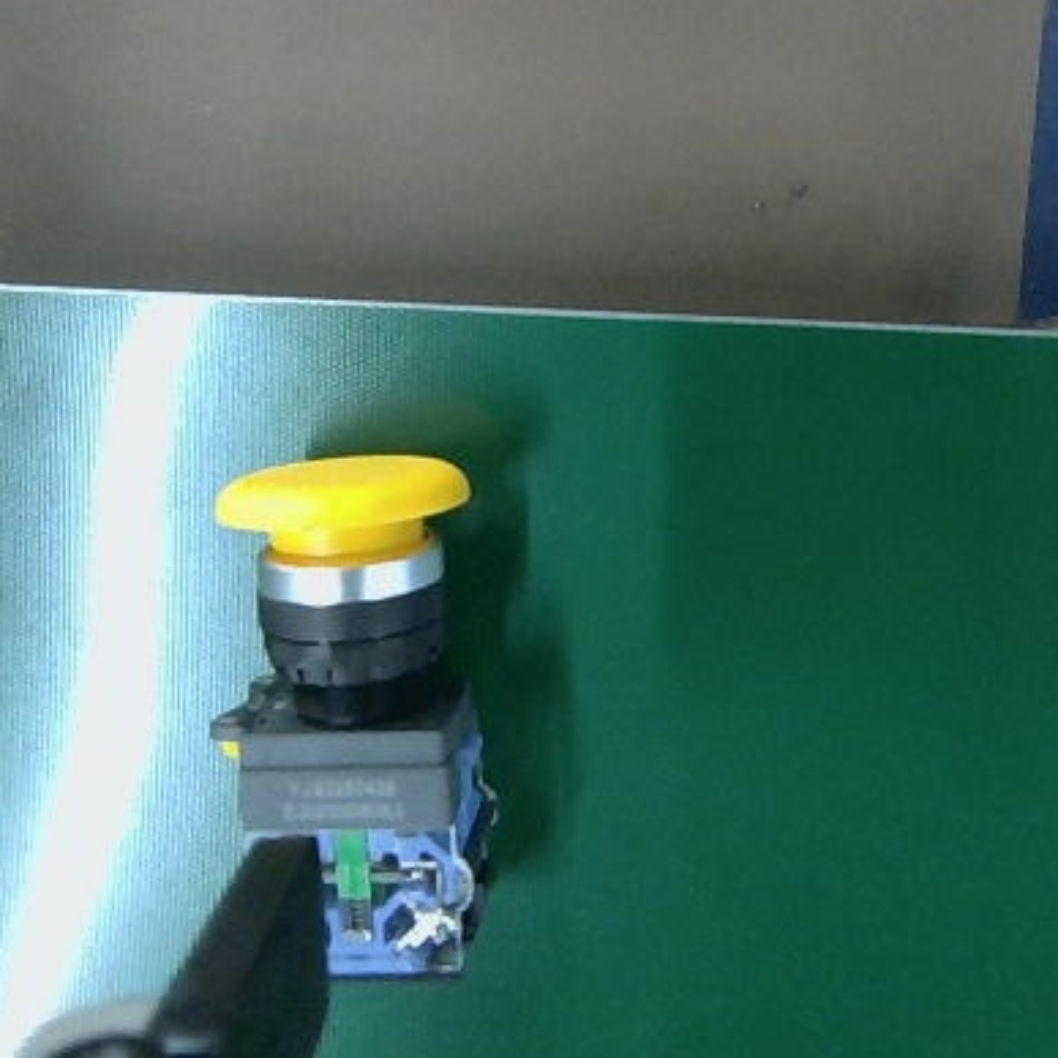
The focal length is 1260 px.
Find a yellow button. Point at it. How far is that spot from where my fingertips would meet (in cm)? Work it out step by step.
Where the fingertips would meet: pixel (704, 869), depth ~ 16.0 cm
Yellow button: pixel (358, 505), depth ~ 19.7 cm
Ahead = object depth - fingertip depth = 19.7 - 16.0 = 3.7 cm
Right of the fingertips ~ -5.2 cm
Down from the fingertips ~ -4.3 cm
Straight-line distance = sqrt(ahead**2 + right**2 + down**2) = sqrt(3.7**2 + (-5.2)**2 + (-4.3)**2) = 7.7 cm
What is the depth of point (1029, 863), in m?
0.213
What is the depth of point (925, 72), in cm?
28.0
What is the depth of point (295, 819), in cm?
19.7
